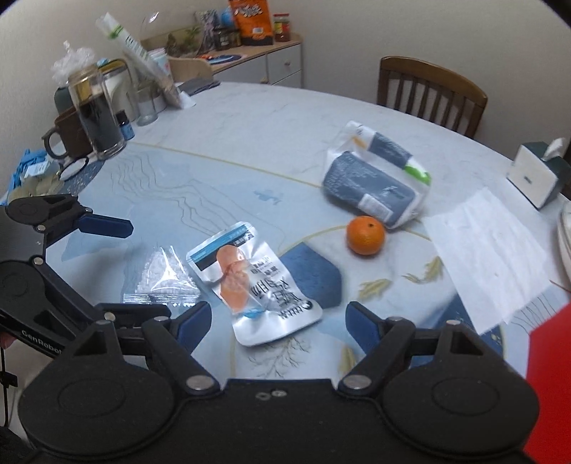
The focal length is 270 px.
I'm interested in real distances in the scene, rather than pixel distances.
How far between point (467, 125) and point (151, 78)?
1051mm

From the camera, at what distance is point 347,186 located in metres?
0.265

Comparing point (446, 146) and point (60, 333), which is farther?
point (446, 146)

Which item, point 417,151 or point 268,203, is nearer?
point 268,203

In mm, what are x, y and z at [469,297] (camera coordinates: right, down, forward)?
(182, 51, 205)

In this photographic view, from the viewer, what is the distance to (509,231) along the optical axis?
0.817 feet

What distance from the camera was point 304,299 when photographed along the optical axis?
0.702 feet

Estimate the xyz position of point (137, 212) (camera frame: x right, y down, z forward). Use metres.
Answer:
(-0.178, -0.040, 0.297)

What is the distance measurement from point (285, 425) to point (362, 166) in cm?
26.8

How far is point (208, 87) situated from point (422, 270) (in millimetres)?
621

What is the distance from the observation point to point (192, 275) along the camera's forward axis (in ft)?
0.779

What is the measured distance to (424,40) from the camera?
683 mm

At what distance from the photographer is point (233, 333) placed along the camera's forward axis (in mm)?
202

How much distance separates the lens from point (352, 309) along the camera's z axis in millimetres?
134

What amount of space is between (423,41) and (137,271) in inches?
45.47

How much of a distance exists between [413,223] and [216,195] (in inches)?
8.96

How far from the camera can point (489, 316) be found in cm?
19.0

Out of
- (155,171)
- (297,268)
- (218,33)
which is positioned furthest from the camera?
(218,33)

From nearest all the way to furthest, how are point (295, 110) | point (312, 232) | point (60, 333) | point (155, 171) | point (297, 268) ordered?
point (60, 333) → point (297, 268) → point (312, 232) → point (155, 171) → point (295, 110)

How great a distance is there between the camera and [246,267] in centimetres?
22.1

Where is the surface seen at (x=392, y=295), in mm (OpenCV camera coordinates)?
(98, 45, 216)

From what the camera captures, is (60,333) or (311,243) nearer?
(60,333)

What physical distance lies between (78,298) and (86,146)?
45.5 centimetres
